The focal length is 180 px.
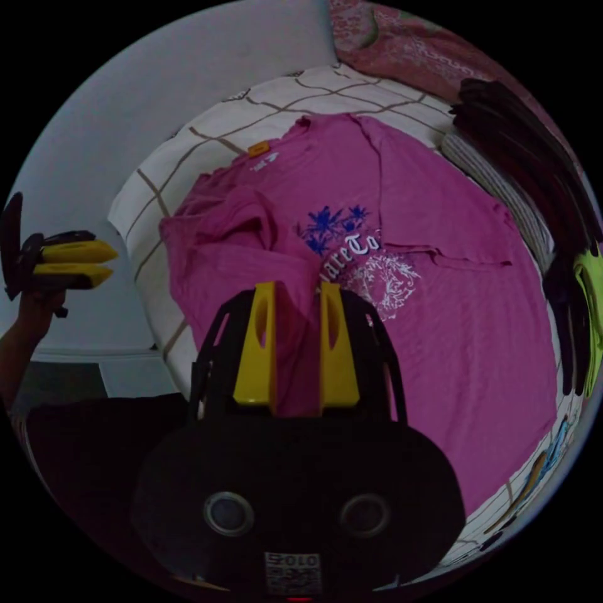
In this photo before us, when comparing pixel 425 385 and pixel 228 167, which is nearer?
pixel 425 385

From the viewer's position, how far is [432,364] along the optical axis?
0.19m

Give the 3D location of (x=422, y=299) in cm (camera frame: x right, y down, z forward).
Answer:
(15.6, -1.4, 19.8)

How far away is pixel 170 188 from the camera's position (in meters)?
0.34

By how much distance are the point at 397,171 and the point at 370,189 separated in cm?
6.9

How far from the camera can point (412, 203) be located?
0.21 m

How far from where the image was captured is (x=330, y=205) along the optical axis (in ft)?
0.78

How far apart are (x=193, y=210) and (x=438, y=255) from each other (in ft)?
1.41

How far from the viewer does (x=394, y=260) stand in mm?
209

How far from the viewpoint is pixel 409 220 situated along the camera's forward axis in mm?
202

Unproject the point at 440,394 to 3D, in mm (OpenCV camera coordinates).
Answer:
(188, 116, 181)

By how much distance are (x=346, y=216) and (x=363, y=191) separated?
2.40 inches

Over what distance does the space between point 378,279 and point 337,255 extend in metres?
0.06

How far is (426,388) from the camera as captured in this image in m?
0.19

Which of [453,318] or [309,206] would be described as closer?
[453,318]

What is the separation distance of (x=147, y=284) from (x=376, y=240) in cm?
46.3

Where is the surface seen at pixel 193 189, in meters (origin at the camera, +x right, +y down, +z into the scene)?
(-0.242, -0.266, 0.291)

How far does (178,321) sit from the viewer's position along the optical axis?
266 mm

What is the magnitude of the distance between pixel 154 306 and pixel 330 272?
1.162 ft

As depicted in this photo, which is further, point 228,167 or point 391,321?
point 228,167

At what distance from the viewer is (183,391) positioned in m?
0.27
